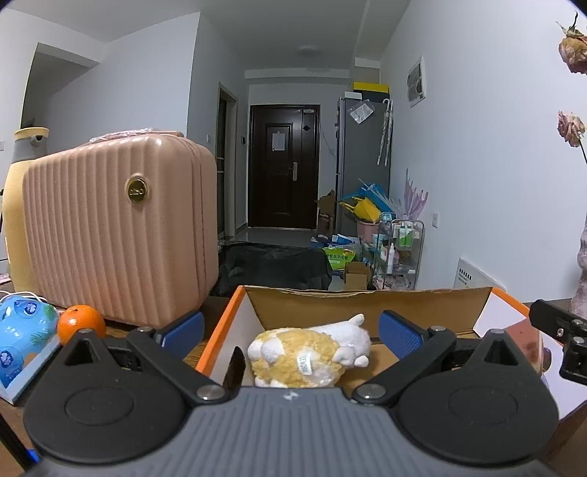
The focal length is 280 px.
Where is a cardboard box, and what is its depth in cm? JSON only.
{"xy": [357, 274], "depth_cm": 198.7}
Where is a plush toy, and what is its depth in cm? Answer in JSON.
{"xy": [314, 356], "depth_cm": 16.9}
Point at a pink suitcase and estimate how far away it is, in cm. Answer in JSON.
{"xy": [121, 216], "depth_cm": 25.5}
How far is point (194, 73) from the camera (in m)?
2.20
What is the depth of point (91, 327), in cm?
23.3
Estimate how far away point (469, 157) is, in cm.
111.6
